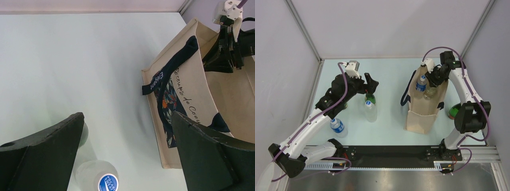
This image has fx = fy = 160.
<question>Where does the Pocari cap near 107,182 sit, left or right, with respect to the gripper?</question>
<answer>left</answer>
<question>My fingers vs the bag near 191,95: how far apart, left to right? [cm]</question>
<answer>13.8 cm right</answer>
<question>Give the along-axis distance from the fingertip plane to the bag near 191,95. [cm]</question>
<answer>approximately 13.4 cm</answer>
